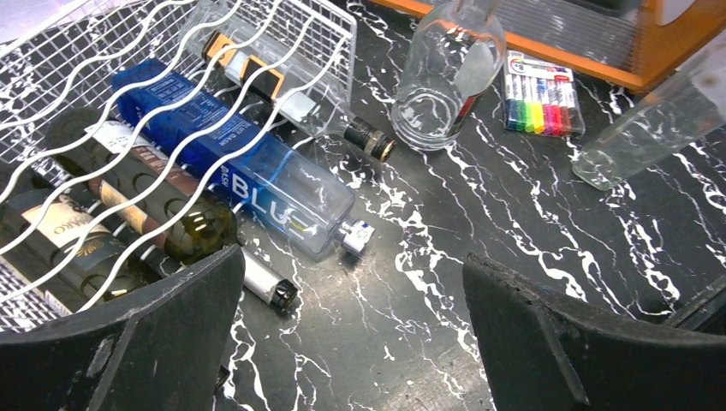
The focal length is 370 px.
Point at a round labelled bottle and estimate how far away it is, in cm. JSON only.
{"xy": [455, 59], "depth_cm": 35.0}
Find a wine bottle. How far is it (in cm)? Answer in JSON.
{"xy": [316, 109], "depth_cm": 40.9}
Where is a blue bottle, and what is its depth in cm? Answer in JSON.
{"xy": [295, 196], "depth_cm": 35.8}
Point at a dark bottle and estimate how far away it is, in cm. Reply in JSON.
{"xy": [76, 282], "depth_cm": 30.8}
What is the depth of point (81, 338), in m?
0.063
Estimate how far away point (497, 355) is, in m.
0.112
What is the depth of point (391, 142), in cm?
40.0
